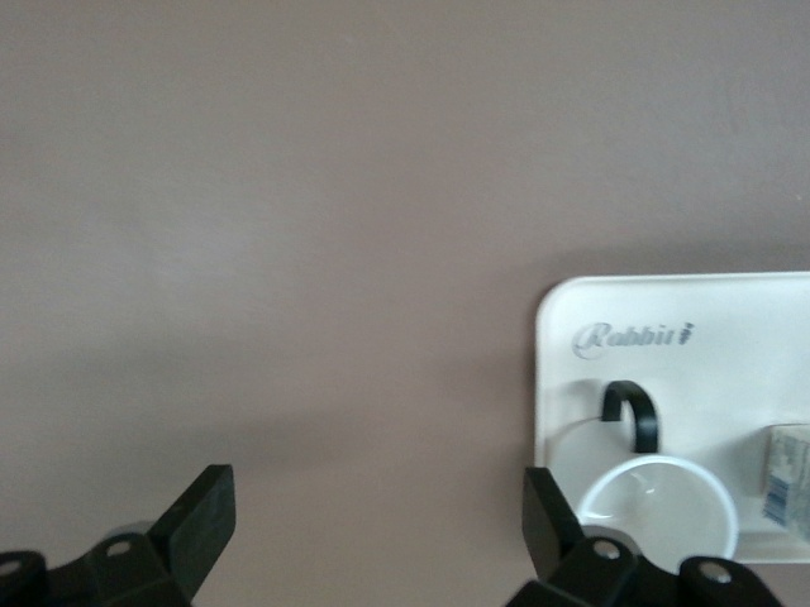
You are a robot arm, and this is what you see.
How far are the gripper fingertips from the handle in cm?
roughly 21.3cm
Calculate the gripper-frame translation, excluding approach, that aligns the gripper with the cup. Answer in cm.
right: 20.4cm / down: 10.2cm
Approach-axis distance from fingertips to the cup, please. Answer in cm.
roughly 19.7cm
